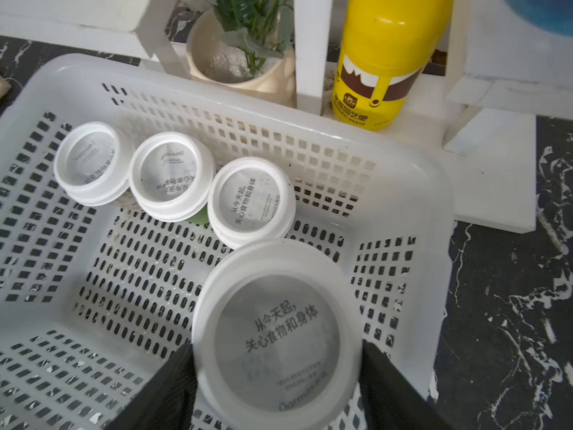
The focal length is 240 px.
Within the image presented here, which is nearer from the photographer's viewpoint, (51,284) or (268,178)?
(268,178)

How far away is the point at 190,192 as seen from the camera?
0.619 feet

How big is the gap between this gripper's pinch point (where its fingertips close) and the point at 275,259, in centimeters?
3.5

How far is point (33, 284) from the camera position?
0.741 feet

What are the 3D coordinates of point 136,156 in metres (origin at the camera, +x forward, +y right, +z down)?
(0.196, -0.125, -0.045)

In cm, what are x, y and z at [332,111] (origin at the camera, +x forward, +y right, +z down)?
(27.5, 5.1, -10.8)

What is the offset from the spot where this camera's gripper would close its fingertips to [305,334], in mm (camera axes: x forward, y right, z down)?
(1, 10, -7)

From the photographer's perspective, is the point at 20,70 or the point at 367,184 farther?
the point at 20,70

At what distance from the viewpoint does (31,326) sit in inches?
8.74

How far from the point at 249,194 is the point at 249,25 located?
0.14 meters

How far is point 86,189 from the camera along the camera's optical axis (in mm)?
192

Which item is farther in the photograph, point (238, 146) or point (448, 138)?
point (448, 138)

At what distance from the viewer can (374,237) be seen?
0.723 feet

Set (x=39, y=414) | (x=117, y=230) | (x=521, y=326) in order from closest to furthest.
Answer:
(x=39, y=414)
(x=521, y=326)
(x=117, y=230)

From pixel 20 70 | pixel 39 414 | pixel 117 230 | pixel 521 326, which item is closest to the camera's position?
pixel 39 414

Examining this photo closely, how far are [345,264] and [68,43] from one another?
26.3 cm

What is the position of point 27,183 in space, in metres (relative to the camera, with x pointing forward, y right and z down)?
(0.208, -0.233, -0.027)

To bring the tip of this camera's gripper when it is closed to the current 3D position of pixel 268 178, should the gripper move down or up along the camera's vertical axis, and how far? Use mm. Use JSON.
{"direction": "up", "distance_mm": 78}

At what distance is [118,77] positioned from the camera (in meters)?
0.20

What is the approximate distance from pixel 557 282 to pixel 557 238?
41 mm

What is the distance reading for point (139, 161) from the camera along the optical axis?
19.9cm

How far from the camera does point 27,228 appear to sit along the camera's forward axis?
0.21 metres

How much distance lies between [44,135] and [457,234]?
406mm

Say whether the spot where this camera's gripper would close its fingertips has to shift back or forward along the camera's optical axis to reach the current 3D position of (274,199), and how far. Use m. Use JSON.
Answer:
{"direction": "forward", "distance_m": 0.092}

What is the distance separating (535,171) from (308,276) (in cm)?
28.7

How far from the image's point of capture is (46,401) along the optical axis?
16.9 centimetres

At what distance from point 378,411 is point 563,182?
326 mm
